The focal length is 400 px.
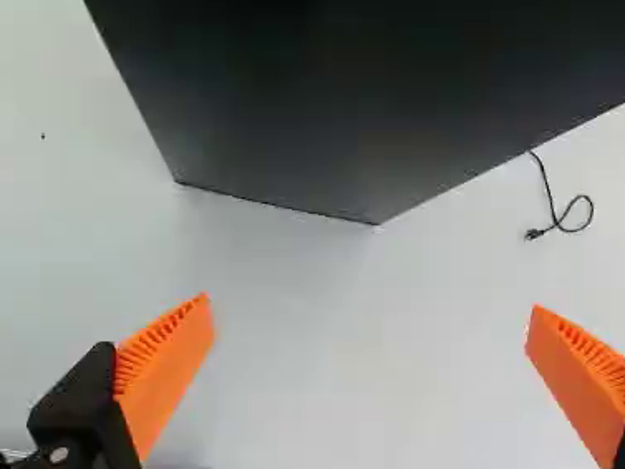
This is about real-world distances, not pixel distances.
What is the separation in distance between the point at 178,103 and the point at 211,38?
158mm

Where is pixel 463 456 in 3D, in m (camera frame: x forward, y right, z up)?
(0.920, 0.362, -0.536)

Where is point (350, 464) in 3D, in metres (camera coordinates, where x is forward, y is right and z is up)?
(0.869, 0.085, -0.501)

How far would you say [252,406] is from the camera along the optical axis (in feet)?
2.793

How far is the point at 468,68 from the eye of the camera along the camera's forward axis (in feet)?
1.041

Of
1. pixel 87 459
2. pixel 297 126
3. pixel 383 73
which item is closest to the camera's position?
pixel 87 459

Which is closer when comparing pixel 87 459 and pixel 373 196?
pixel 87 459

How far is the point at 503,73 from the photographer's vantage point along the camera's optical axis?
12.29 inches

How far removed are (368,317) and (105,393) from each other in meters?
0.836

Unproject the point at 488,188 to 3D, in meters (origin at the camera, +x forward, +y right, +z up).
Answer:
(1.049, 0.489, 0.128)

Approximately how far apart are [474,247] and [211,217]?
658mm

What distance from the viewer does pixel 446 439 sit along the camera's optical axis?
0.918 meters

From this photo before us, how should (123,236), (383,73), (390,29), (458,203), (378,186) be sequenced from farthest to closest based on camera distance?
(458,203) → (123,236) → (378,186) → (383,73) → (390,29)

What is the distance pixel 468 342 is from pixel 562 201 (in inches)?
20.85

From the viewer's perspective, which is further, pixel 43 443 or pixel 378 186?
pixel 378 186

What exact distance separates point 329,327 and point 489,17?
0.746m

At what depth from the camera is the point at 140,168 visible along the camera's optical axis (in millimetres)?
862

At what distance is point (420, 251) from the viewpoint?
97.9 cm

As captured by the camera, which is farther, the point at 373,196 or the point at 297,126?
the point at 373,196

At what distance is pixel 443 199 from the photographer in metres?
1.017

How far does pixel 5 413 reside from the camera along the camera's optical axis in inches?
30.31

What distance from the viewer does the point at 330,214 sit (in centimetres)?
90.6

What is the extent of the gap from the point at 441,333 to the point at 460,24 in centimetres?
82.4
